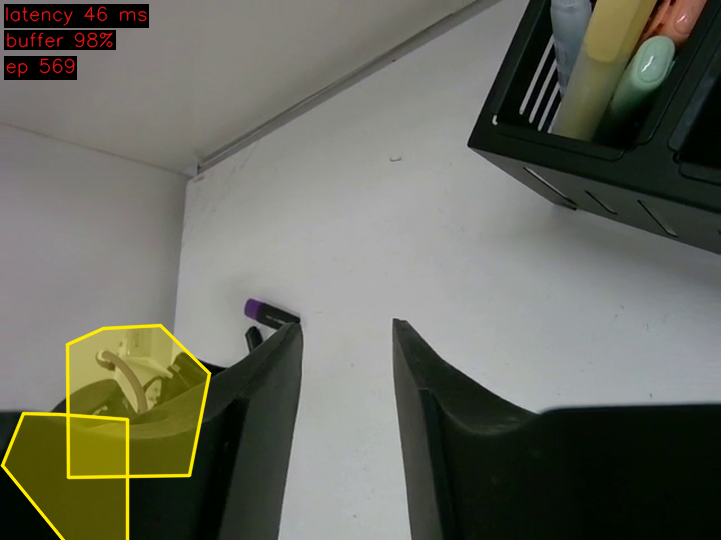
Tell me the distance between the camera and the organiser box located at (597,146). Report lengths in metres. approximately 0.198 m
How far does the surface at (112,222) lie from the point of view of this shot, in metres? approximately 0.788 m
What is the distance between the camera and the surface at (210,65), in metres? approximately 0.544 m
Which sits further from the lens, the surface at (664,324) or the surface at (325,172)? the surface at (325,172)
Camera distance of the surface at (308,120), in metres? approximately 0.592 m
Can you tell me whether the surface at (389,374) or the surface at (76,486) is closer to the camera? the surface at (76,486)
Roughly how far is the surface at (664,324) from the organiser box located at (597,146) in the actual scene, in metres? approximately 0.151 m
